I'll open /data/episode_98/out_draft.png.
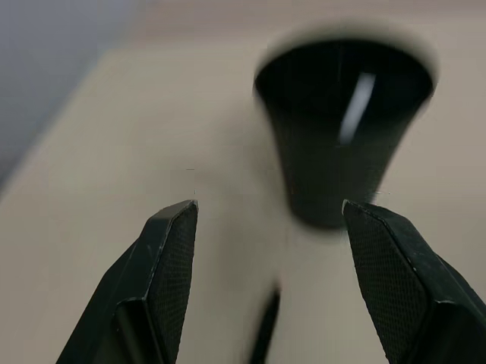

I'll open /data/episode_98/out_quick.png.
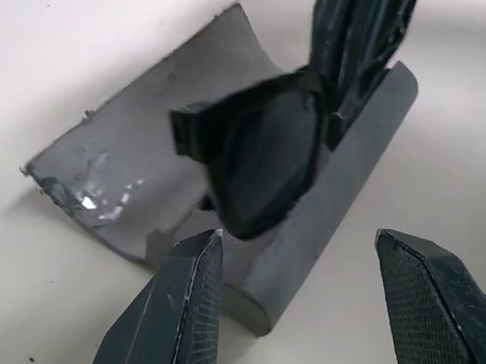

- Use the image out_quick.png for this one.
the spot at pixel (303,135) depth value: 15cm
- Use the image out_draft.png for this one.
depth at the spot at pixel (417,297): 6cm
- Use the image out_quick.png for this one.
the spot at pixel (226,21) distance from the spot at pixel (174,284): 20cm
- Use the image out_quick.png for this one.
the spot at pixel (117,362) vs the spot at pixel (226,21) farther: the spot at pixel (226,21)
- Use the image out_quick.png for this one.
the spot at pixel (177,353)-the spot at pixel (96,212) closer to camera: the spot at pixel (177,353)
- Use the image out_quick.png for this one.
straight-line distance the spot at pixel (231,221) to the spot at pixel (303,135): 4cm
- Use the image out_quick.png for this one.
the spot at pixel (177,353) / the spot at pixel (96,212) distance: 15cm
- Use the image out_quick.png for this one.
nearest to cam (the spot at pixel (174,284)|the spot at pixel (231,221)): the spot at pixel (174,284)
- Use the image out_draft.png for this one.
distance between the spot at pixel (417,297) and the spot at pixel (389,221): 2cm
